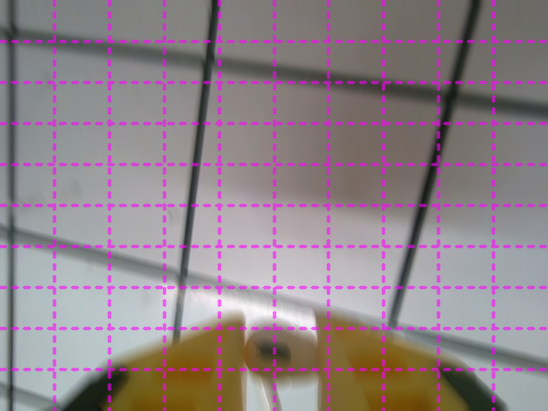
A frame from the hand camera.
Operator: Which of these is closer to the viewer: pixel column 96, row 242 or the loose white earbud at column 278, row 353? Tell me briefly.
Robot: The nearer one is the loose white earbud at column 278, row 353.
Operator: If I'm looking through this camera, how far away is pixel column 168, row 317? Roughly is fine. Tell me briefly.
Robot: Approximately 0.17 meters.
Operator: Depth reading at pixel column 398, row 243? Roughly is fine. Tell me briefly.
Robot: Looks like 0.14 meters.
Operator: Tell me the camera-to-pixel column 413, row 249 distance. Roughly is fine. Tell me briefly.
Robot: About 0.14 meters.
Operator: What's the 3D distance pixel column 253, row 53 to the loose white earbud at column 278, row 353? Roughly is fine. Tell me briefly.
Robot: I'd say 0.12 meters.
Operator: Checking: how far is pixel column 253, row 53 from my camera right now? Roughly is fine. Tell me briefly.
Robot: It's roughly 0.14 meters from the lens.
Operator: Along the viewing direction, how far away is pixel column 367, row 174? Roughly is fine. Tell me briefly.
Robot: Pixel column 367, row 174 sits about 0.14 meters away.
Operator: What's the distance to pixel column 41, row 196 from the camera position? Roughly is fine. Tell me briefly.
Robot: The depth is 0.17 meters.
